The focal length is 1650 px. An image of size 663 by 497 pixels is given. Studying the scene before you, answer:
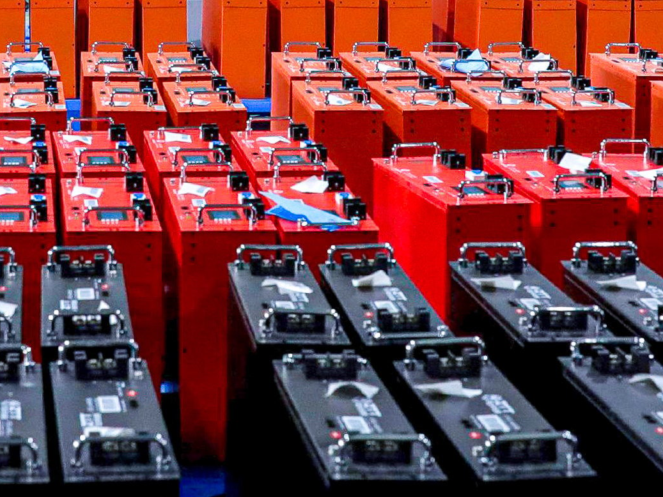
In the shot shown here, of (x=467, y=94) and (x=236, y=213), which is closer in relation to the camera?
(x=236, y=213)

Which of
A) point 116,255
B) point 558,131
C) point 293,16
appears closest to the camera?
point 116,255

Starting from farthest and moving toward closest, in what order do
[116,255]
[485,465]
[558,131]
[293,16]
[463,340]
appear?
[293,16] → [558,131] → [116,255] → [463,340] → [485,465]

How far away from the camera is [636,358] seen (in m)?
3.48

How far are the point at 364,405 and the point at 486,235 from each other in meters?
2.03

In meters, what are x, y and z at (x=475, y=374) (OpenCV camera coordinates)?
(0.29, 0.26, 3.43)

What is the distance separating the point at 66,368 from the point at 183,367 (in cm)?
132

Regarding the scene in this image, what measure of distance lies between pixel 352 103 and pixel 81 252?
263cm

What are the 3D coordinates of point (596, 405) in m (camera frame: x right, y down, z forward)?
(0.51, 0.31, 3.30)

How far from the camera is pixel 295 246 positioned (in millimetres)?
4438

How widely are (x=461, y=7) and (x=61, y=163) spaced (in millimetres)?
5156

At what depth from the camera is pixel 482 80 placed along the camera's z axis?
733cm

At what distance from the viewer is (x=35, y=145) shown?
575cm

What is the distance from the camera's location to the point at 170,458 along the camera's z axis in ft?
9.70

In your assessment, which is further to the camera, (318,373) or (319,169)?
(319,169)

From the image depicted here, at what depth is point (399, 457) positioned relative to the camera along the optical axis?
2951 mm

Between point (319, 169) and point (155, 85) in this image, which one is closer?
point (319, 169)

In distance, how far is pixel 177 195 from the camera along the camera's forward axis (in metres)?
5.07

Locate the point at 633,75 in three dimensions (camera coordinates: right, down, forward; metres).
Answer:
(1.33, -0.77, 7.49)

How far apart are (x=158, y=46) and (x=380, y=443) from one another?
6424 millimetres

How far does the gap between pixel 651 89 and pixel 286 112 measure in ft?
5.52

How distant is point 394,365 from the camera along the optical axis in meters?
3.51

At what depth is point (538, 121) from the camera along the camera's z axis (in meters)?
6.76
